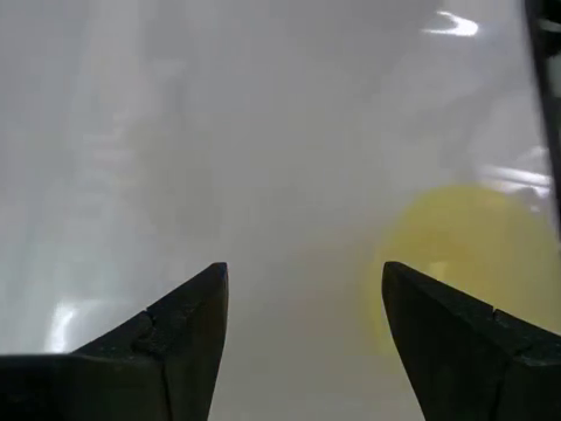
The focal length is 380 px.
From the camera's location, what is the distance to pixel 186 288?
3.38 inches

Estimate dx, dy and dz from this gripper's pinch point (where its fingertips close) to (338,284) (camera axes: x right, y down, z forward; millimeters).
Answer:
(29, 27, 132)

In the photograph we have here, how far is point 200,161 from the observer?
0.242 m

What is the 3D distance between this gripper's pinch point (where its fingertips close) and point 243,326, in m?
0.122

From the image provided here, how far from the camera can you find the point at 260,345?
0.218m

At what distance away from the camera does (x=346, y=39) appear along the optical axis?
1.013 ft

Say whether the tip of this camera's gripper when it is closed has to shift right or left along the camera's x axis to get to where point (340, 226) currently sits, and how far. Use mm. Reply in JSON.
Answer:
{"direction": "right", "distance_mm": 32}

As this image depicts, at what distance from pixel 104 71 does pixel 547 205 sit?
351 mm

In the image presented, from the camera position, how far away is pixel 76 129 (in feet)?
0.745

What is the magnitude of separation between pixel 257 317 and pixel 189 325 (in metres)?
0.158

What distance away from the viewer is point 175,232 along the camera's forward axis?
224mm

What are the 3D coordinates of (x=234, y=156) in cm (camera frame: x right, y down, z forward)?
(-3.1, -3.6, 25.0)

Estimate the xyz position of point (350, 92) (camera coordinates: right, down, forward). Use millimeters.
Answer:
(53, -90, 292)

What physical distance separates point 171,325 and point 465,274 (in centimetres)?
25.2

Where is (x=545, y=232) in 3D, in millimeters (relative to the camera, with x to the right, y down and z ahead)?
(209, 17, 301)

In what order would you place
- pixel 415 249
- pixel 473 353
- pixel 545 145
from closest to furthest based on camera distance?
pixel 473 353, pixel 415 249, pixel 545 145

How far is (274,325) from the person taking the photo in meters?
0.224

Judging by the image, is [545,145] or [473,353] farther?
[545,145]

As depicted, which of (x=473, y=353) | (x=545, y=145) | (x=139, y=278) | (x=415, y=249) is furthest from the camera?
(x=545, y=145)

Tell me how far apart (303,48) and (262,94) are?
0.188 feet

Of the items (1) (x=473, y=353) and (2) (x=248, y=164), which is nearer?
(1) (x=473, y=353)

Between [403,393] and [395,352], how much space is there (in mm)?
24

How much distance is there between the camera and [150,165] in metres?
0.233

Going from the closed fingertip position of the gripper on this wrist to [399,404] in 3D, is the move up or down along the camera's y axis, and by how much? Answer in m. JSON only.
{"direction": "down", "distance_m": 0.098}

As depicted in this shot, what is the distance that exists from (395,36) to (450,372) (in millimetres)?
315

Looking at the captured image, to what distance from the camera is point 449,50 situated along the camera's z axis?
33.8 centimetres

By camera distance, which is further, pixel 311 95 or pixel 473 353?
pixel 311 95
